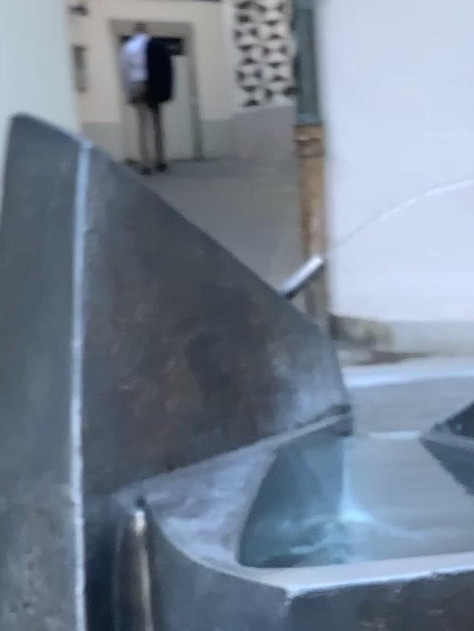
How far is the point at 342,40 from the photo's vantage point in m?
4.94

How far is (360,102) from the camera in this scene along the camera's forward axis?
4.92m

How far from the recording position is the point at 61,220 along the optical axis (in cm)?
136

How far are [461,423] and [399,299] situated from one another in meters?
3.49

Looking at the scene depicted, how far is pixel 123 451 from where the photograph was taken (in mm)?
1353

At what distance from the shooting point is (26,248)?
4.40 ft

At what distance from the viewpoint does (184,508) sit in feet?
4.24

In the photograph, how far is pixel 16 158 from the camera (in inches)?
54.6

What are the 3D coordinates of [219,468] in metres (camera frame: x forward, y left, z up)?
(1.41, 0.02, -0.18)

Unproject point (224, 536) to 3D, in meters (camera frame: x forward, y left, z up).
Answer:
(1.29, 0.01, -0.23)

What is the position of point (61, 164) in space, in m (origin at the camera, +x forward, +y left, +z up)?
(1.37, 0.20, 0.17)

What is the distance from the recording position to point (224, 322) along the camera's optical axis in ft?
4.85

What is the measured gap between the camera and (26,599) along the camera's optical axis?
4.20 feet
